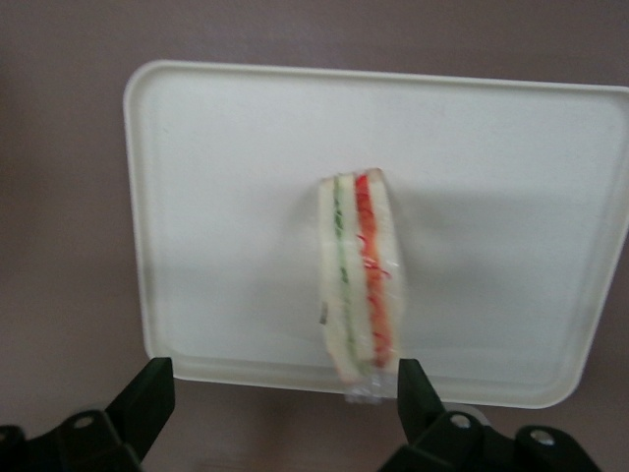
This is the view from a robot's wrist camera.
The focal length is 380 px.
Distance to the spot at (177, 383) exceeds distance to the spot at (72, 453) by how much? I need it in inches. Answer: 10.7
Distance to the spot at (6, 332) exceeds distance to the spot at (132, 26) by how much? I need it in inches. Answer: 3.4
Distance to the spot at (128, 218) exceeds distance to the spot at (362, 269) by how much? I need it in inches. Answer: 3.0
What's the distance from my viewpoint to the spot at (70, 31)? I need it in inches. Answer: 10.8
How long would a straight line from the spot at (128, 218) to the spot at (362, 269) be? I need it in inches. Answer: 8.0
